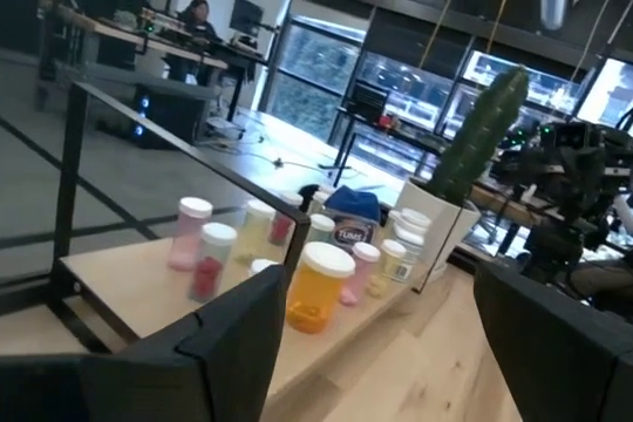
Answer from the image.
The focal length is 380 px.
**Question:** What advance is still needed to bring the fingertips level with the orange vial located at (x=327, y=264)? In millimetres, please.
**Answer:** The orange vial located at (x=327, y=264) is 172 millimetres ahead.

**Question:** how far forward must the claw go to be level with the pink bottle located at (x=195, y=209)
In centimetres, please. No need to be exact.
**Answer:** Roughly 20 centimetres ahead of the tips.

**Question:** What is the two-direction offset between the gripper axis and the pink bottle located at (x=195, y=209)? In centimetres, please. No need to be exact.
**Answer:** The in-plane displacement from the gripper axis to the pink bottle located at (x=195, y=209) amounts to 14 centimetres to the left and 5 centimetres down.

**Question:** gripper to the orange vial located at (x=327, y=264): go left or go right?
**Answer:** Hmm, left.

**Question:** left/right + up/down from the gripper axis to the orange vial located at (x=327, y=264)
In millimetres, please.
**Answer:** The in-plane displacement from the gripper axis to the orange vial located at (x=327, y=264) amounts to 25 millimetres to the left and 84 millimetres down.

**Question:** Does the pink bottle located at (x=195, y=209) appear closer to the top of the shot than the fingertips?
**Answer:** Yes.

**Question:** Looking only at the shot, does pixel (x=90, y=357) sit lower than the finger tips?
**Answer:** Yes.

